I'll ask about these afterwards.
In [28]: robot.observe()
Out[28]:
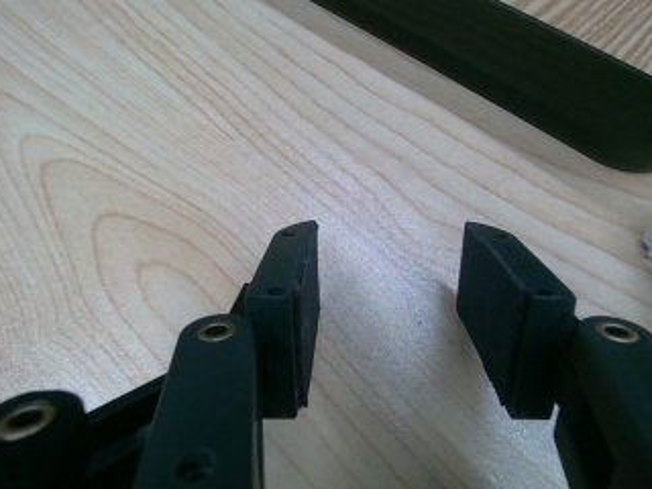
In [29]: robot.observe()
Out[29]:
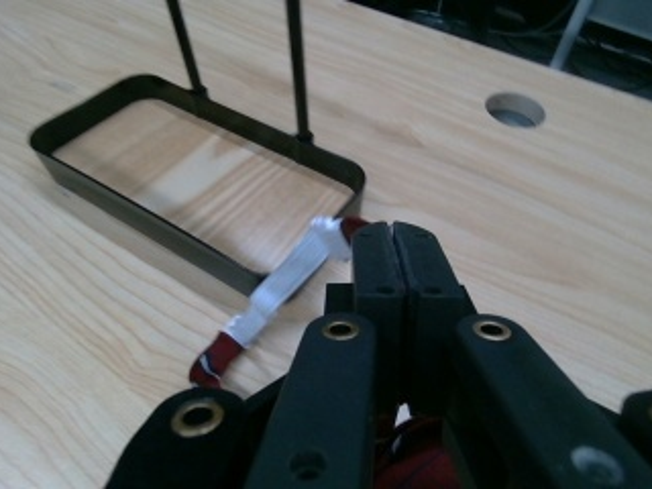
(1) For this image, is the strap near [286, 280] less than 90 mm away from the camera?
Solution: no
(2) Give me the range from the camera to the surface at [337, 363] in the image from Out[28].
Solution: roughly 102 mm
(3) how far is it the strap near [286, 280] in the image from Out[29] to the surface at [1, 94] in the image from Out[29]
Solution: roughly 311 mm
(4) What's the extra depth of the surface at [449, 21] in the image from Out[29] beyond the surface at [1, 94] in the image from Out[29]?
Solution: roughly 1409 mm
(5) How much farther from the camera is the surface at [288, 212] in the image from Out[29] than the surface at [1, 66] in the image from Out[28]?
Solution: 108 mm
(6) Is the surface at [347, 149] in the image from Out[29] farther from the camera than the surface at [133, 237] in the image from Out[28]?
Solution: yes
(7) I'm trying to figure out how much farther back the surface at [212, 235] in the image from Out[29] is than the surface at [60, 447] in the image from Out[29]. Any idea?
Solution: roughly 62 mm
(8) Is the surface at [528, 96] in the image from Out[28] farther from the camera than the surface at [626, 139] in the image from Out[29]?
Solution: no
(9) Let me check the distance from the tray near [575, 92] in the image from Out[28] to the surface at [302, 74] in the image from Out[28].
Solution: roughly 86 mm
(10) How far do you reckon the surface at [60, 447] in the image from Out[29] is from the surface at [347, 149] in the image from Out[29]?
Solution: roughly 238 mm
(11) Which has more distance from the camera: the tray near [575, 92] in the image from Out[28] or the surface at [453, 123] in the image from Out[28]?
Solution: the surface at [453, 123] in the image from Out[28]
